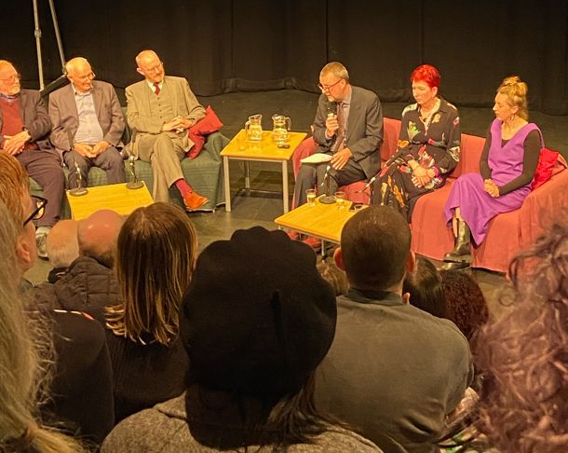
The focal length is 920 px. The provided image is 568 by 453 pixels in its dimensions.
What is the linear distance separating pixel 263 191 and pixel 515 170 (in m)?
2.20

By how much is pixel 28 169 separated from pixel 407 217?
265cm

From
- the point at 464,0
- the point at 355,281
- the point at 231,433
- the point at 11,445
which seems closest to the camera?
the point at 11,445

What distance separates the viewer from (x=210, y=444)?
1475 mm

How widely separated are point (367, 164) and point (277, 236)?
183 inches

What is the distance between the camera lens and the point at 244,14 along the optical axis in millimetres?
9506

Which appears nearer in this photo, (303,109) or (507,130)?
(507,130)

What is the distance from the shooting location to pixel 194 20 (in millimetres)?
9399

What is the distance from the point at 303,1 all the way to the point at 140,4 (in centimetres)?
171

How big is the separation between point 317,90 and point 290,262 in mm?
8129

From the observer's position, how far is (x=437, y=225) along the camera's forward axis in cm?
578

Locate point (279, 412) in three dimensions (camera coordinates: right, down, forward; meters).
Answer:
(-0.01, 0.30, 1.48)

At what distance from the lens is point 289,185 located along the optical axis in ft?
23.8

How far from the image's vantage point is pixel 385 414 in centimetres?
235

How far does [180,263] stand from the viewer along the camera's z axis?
104 inches

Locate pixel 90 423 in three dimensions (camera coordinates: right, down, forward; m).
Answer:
(-0.43, 0.43, 2.02)

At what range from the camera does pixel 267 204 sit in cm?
687

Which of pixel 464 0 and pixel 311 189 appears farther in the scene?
pixel 464 0

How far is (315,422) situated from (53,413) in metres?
0.70

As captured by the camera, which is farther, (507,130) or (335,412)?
(507,130)

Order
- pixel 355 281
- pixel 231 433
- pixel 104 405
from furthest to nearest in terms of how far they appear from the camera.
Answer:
1. pixel 355 281
2. pixel 104 405
3. pixel 231 433

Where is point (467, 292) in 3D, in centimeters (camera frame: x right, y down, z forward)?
(68, 24, 338)

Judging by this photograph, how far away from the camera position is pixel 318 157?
20.3 ft
